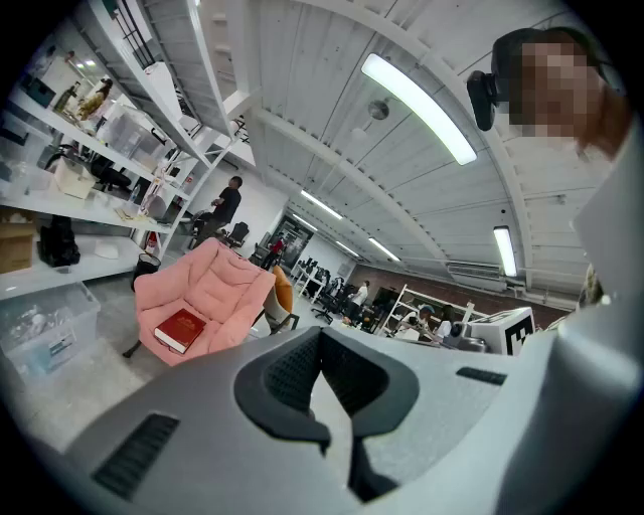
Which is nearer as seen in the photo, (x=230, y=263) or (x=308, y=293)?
(x=230, y=263)

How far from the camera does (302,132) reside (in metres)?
2.118

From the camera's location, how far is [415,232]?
2.792 meters

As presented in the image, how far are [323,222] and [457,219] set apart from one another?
3725 mm

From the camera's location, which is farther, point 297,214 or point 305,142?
point 297,214

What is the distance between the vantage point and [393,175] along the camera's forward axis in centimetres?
209.1

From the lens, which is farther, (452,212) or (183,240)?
(183,240)

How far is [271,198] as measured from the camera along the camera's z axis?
482.6cm

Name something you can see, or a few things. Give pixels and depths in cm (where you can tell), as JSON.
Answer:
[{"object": "book", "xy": [182, 330]}, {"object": "chair", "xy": [216, 287], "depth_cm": 98.6}]

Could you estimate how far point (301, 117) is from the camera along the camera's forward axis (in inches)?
73.68

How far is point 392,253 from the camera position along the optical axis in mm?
4094

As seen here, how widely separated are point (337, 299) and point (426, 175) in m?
3.672

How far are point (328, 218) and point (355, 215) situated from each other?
1.039 meters

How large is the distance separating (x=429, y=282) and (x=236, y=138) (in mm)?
5308

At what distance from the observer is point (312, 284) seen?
15.896 ft

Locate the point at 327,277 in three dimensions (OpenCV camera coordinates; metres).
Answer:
(0.249, 0.662, 4.650)

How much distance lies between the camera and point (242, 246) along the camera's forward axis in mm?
4722

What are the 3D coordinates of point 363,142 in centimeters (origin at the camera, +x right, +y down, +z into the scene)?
(62.4, -160.3, 181.0)
